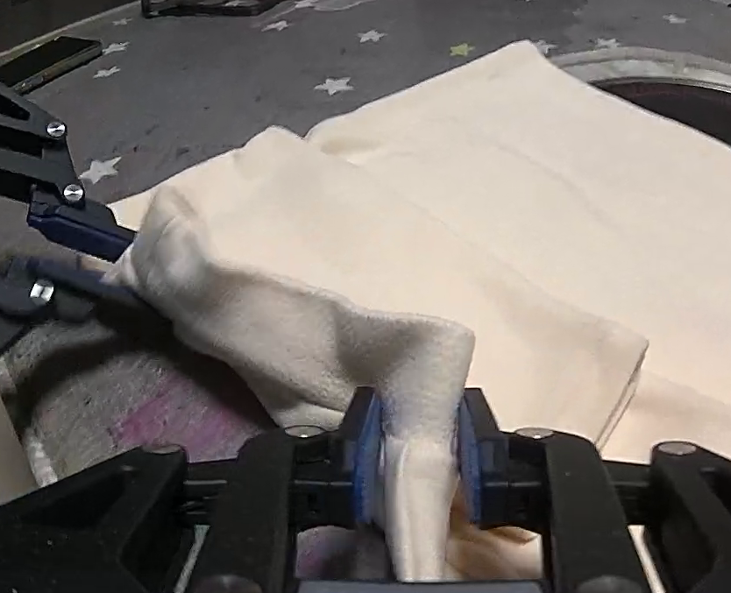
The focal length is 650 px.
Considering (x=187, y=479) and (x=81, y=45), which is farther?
(x=81, y=45)

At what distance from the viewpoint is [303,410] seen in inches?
6.82

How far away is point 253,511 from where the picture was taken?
76 mm

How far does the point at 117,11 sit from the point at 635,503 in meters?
0.684

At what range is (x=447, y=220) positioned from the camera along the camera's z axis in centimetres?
27.7

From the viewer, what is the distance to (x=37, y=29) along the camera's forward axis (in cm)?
294.8

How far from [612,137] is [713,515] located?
30.3cm

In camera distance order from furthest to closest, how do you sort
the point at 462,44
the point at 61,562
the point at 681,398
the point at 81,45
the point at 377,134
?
the point at 81,45, the point at 462,44, the point at 377,134, the point at 681,398, the point at 61,562

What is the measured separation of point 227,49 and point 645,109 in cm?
31.5

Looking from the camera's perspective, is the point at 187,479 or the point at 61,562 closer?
the point at 61,562

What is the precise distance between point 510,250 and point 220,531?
0.209 m

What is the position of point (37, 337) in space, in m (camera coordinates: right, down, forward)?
(-0.137, 0.019, 0.247)

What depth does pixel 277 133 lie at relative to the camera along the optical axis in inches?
12.20

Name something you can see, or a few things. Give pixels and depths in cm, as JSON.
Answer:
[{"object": "cream garment", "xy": [594, 236], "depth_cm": 26.6}, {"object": "star-patterned table", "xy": [419, 52], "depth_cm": 44.5}]

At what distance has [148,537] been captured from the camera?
0.073 metres

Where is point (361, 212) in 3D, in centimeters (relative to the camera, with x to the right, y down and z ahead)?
(-0.2, -3.3, 25.3)

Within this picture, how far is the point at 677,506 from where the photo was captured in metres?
0.074

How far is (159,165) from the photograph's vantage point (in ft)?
1.130
